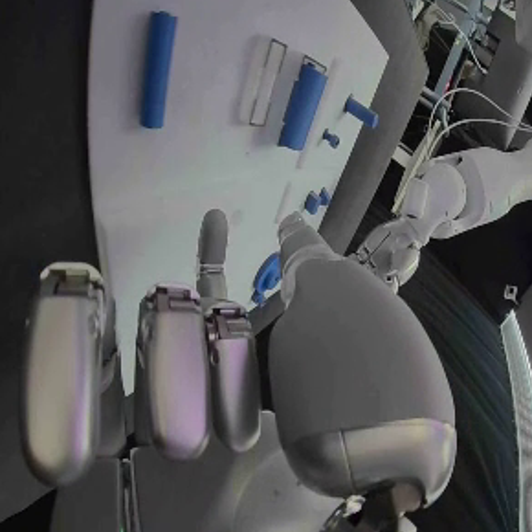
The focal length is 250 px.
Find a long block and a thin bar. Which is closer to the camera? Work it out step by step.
Long block: at (305, 103), depth ≈ 18.3 cm
Thin bar: at (158, 70), depth ≈ 10.7 cm
Comparison: 10.7 < 18.3
Closer to the camera: thin bar
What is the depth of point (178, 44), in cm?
11.5
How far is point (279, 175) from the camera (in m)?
0.266
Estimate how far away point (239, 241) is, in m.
0.272
